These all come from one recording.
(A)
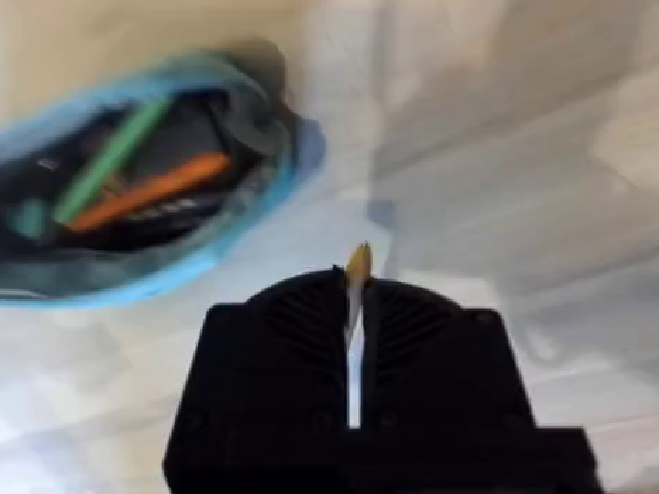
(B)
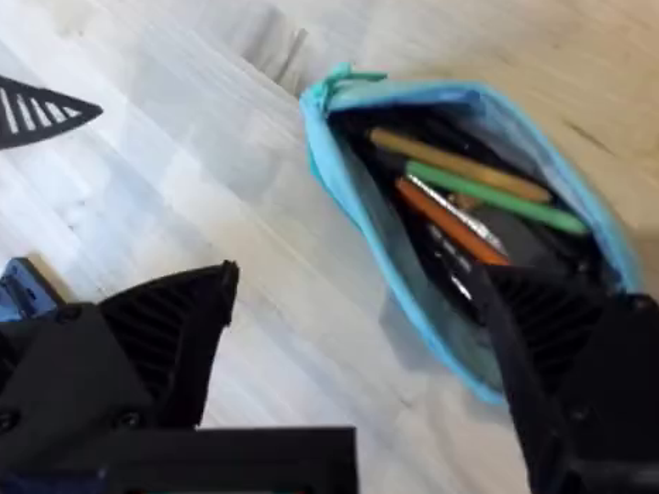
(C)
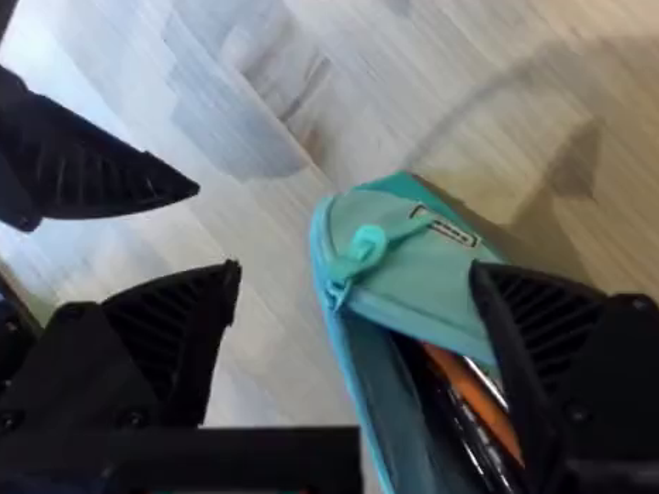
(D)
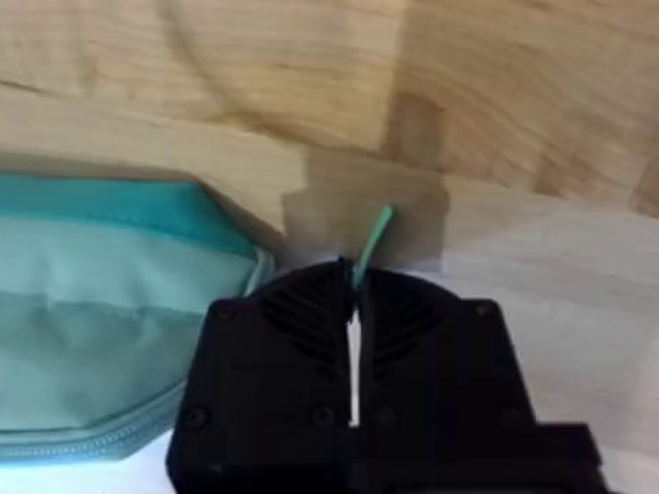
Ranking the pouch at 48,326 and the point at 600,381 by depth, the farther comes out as the point at 600,381.
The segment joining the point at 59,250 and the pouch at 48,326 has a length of 2.8 centimetres.
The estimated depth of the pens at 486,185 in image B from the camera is 30.6 centimetres.
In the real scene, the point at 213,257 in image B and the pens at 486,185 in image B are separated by 23.6 centimetres, point to point.
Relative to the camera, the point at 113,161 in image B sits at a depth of 48.7 centimetres.
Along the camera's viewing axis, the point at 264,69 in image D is 16.1 centimetres out.
